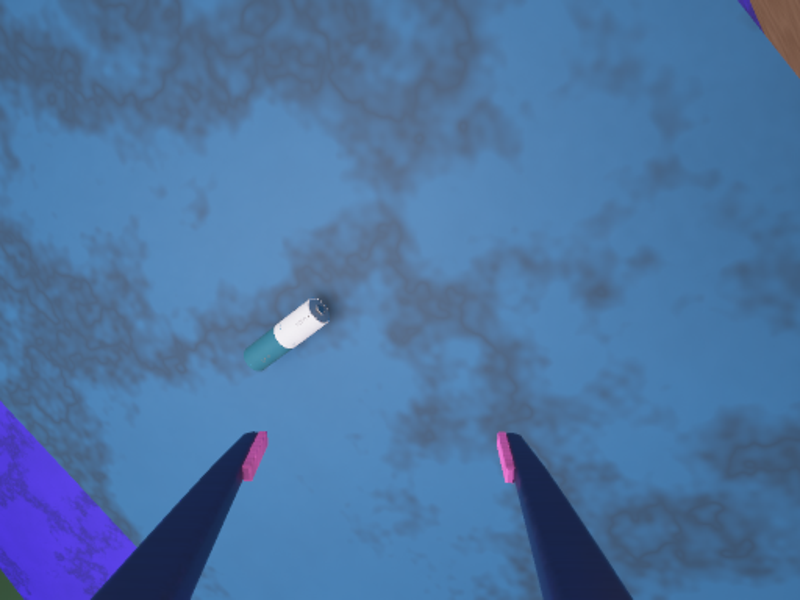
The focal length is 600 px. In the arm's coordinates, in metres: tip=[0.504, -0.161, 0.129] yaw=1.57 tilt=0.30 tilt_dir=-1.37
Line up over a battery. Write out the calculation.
Battery: at (286, 335)
Going straight down, the gripper lands at: (475, 289)
Offset right in the picture ≈ -0.087 m
Offset up in the picture ≈ -0.027 m
Picture right, in the arm's axes = (cos(yaw), sin(yaw)) = (cos(1.57), sin(1.57)) = (0.001, 1.000)
Picture up, in the arm's axes = (-sin(yaw), cos(yaw)) = (-1.000, 0.001)
Move = offset right * picture right + offset up * picture up = -0.087 * (0.001, 1.000) + (-0.027) * (-1.000, 0.001) = (0.027, -0.087) m
Target = tip + move = (0.504, -0.161) + (0.027, -0.087) = (0.531, -0.248) m
Distance to move = sqrt(0.027^2 + (-0.087)^2) = 0.091 m
Lined up to begin with (within 0.02 m)? 0.091 >= 0.02, so no
